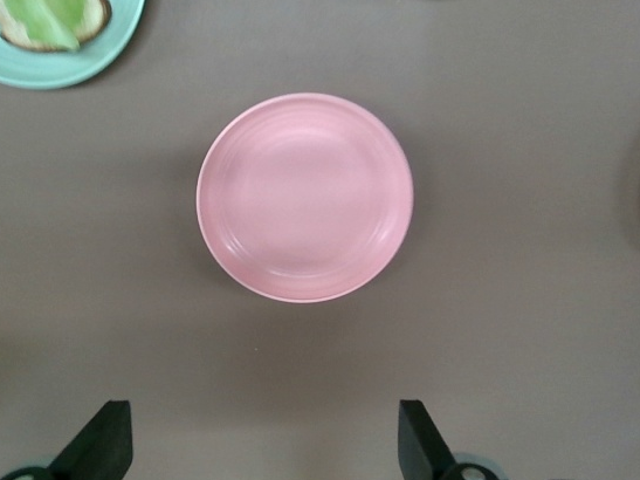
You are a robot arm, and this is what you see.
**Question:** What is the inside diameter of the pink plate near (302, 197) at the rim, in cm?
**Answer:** approx. 18.4 cm

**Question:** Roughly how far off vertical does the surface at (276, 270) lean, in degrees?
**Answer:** approx. 66°

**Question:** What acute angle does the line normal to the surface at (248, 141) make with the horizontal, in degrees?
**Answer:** approx. 68°

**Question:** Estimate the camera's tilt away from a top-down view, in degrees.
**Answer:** approx. 20°

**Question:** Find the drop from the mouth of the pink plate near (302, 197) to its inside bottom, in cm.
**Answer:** approx. 1.9 cm

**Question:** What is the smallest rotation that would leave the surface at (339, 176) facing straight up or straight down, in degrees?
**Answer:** approx. 2°

